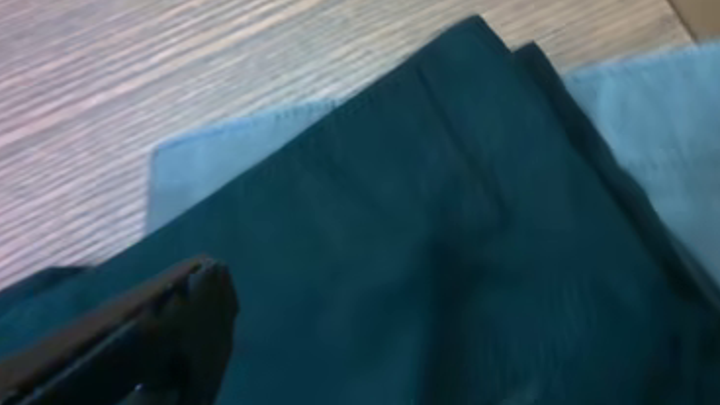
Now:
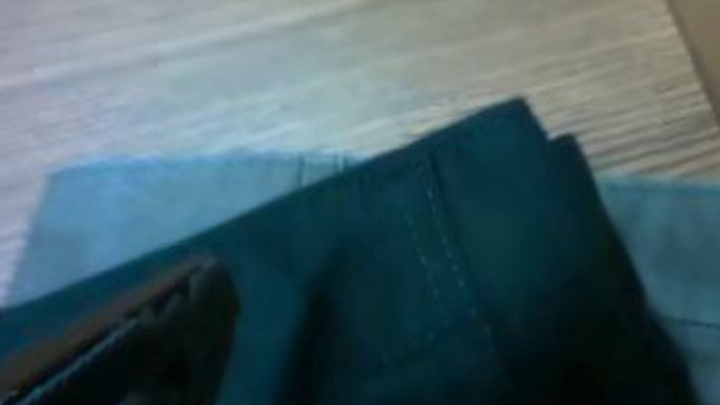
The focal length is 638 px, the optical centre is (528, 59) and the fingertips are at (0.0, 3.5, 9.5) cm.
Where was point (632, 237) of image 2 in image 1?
[596, 111]
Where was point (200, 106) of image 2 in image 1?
[251, 88]
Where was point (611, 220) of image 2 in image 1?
[578, 104]
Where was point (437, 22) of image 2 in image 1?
out of view
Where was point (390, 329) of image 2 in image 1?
[418, 203]
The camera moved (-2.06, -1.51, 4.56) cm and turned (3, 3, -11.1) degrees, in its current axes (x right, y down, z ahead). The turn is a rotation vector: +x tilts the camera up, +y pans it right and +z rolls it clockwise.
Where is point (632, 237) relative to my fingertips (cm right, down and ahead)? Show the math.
Same point in image 1: (596, 111)
Lens distortion: small
With the camera's turn undone = (596, 111) rotated by (-3, -3, 11.1) degrees = (548, 153)
Shift in x = 548 - 632 = -84 px
Pixels from centre = 548 - 528 = 20 px
Depth = (focal length × move right - pixels from centre × move ahead) / shift = (638 × (-2.06) - 20 × 4.56) / (-84) = (-1314.28 - 91.2) / (-84) = -1405.48 / (-84) = 16.7 cm
Right of the camera = (x - centre x) × depth / focal length = (632 - 528) × 16.7 / 638 = 2.7 cm
Down from the camera = (y - centre y) × depth / focal length = (237 - 59) × 16.7 / 638 = 4.7 cm
Offset = (right, down, depth) - fingertips = (2.7, 4.7, 16.7) - (0.0, 3.5, 9.5) = (2.7, 1.2, 7.2) cm
Would the fingertips close on that exact spot? no
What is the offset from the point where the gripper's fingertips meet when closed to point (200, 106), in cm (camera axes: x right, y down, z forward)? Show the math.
Same point in image 1: (251, 88)
Lens distortion: small
With the camera's turn undone = (251, 88) rotated by (-3, -3, 11.1) degrees = (206, 64)
Shift in y = 64 - 106 = -42 px
Pixels from centre = 64 - 59 = 5 px
Depth = (focal length × move down - pixels from centre × move ahead) / shift = (638 × (-1.51) - 5 × 4.56) / (-42) = (-963.38 - 22.8) / (-42) = -986.18 / (-42) = 23.5 cm
Right of the camera = (x - centre x) × depth / focal length = (200 - 528) × 23.5 / 638 = -12.1 cm
Down from the camera = (y - centre y) × depth / focal length = (106 - 59) × 23.5 / 638 = 1.7 cm
Offset = (right, down, depth) - fingertips = (-12.1, 1.7, 23.5) - (0.0, 3.5, 9.5) = (-12.1, -1.8, 14.0) cm
Would the fingertips close on that exact spot? no
